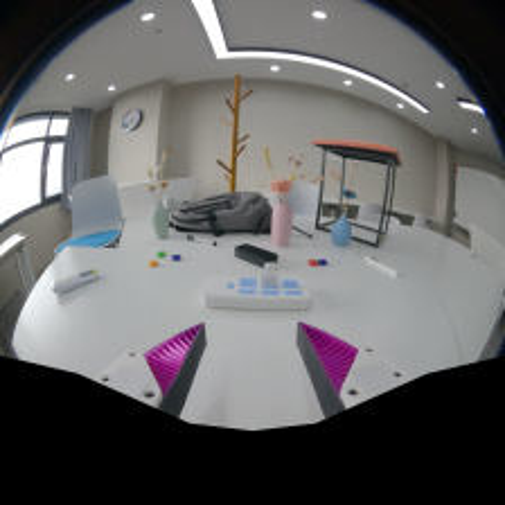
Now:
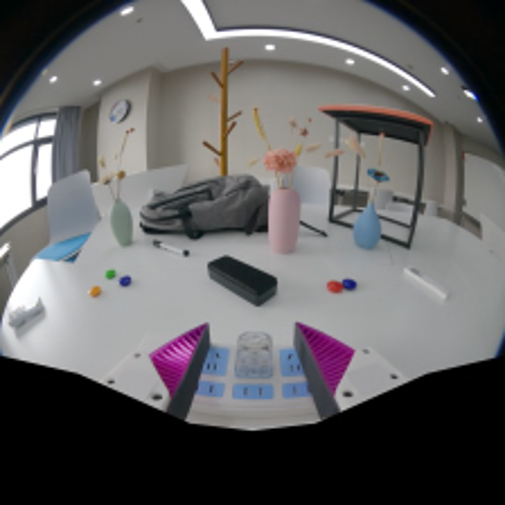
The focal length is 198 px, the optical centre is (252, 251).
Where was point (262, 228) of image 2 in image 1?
[266, 231]
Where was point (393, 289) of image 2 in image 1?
[354, 268]
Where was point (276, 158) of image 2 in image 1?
[278, 184]
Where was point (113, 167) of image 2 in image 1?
[124, 173]
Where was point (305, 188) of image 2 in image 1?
[300, 202]
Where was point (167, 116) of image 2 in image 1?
[177, 128]
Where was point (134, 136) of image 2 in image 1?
[145, 145]
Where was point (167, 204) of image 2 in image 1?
[196, 209]
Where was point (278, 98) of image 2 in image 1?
[280, 117]
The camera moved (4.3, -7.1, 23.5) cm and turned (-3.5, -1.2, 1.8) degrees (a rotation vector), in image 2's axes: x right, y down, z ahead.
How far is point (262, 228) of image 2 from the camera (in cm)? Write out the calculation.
Match in image 1: (266, 231)
Lens distortion: small
With the camera's turn undone = (266, 231) rotated by (3.5, 1.2, -1.8) degrees = (269, 218)
Disparity in y = 218 - 228 = -10 px
Pixels from centre = 218 - 251 = -33 px
Depth = (focal length × move down - pixels from centre × move ahead) / disparity = (198 × (-7.1) - (-33) × 23.5) / (-10) = (-1405.8 - (-775.5)) / (-10) = -630.3 / (-10) = 63.0 cm
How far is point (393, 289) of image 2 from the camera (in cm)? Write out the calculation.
Match in image 1: (354, 268)
Lens distortion: too large to triangulate
Estimated depth ≈ 32.5 cm
